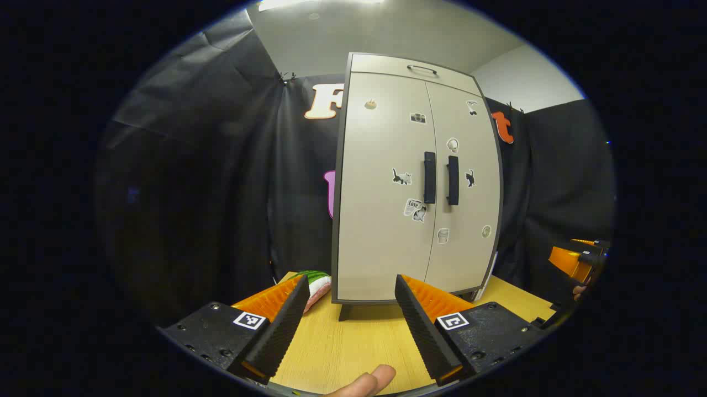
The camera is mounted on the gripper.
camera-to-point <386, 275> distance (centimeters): 43.4
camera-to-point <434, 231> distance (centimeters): 42.7
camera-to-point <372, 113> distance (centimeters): 42.3
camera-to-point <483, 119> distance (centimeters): 42.4
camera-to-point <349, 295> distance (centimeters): 43.6
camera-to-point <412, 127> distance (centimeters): 42.6
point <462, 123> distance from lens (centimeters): 42.6
